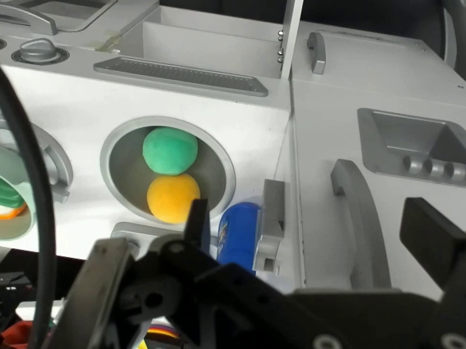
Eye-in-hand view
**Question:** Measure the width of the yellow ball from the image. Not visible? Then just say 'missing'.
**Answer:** approximately 6.5 centimeters

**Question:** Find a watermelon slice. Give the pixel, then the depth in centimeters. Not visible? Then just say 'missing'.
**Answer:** missing

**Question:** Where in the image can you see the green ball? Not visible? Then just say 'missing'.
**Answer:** (x=171, y=151)

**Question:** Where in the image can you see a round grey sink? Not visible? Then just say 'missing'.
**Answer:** (x=214, y=166)

